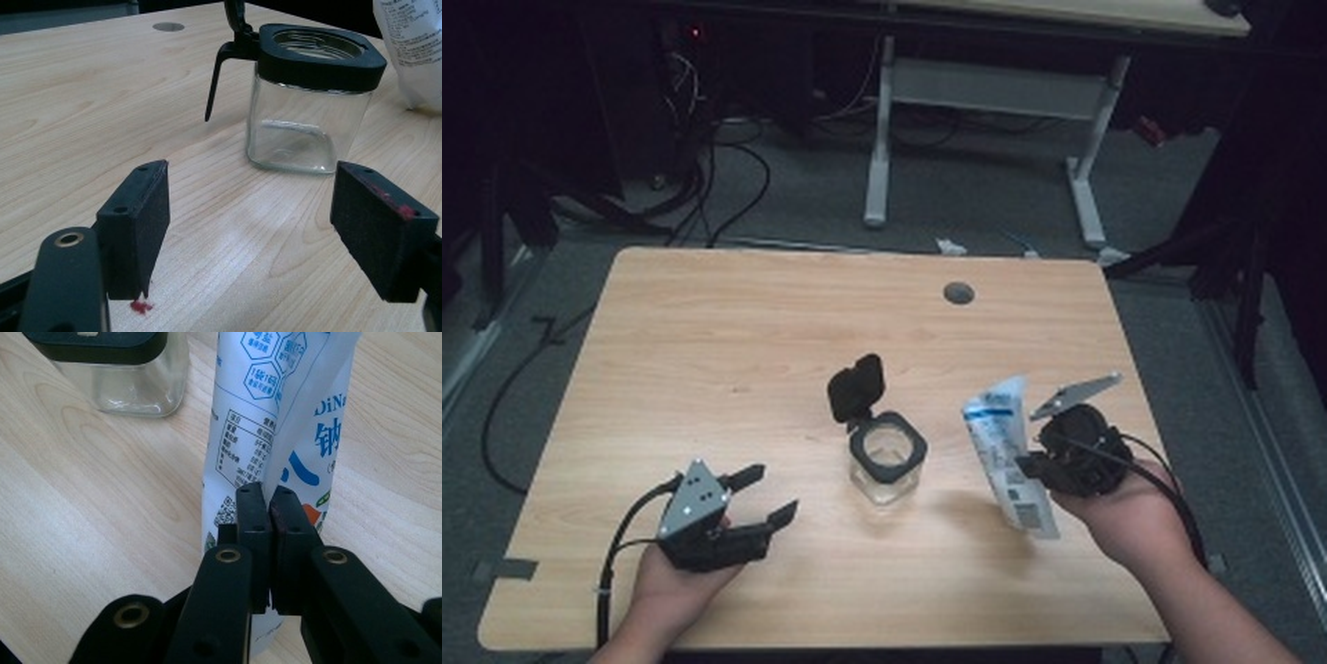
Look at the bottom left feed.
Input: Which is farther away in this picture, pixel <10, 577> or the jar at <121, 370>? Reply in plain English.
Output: Depth comparison of pixel <10, 577> and the jar at <121, 370>: the farther is pixel <10, 577>.
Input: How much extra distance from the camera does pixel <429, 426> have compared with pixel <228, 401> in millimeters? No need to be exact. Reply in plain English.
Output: Seen from the camera, pixel <429, 426> lies further off than pixel <228, 401> by about 106 mm.
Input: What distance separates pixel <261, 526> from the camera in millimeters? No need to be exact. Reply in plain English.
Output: Relative to the camera, pixel <261, 526> sits at a depth of 83 mm.
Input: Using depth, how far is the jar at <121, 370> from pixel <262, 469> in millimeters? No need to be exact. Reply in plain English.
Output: The direct distance between the jar at <121, 370> and pixel <262, 469> works out to 106 mm.
